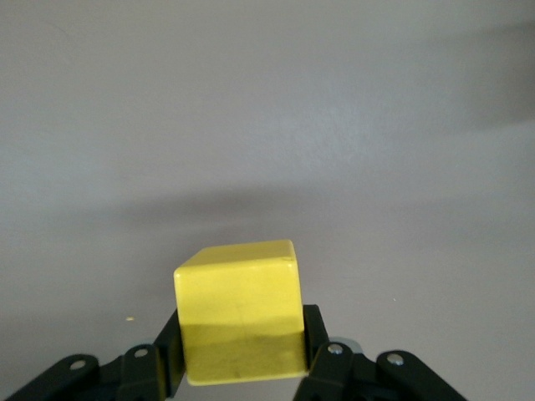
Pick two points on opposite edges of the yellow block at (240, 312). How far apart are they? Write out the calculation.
Physical span ~ 5.2 cm
Endpoints: (179, 319), (301, 307)
Span in pixels = sqrt((301 - 179)**2 + (319 - 307)**2) = 123 px
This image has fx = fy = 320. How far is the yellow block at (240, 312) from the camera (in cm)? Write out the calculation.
Distance = focal length * physical span / span in pixels = 320 * 5.2 / 123 = 13.5 cm
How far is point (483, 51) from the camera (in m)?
0.34
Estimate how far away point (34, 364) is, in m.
0.39
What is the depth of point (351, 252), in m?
0.36
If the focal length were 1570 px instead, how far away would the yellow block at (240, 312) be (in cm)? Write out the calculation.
Distance = focal length * physical span / span in pixels = 1570 * 5.2 / 123 = 66.4 cm
